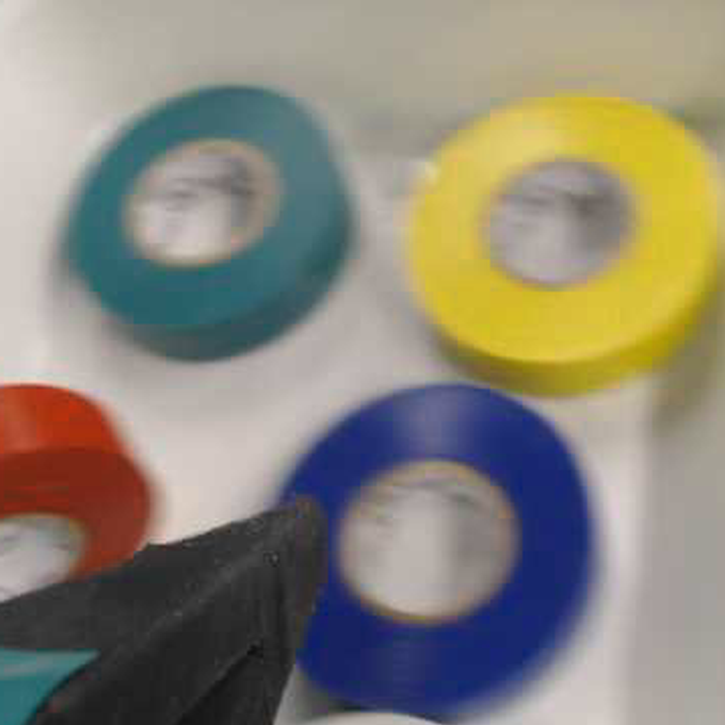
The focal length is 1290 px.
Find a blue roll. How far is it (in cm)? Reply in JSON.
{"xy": [442, 545], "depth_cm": 29.0}
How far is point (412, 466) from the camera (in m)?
0.280
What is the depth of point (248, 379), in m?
0.317
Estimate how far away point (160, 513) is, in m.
0.307
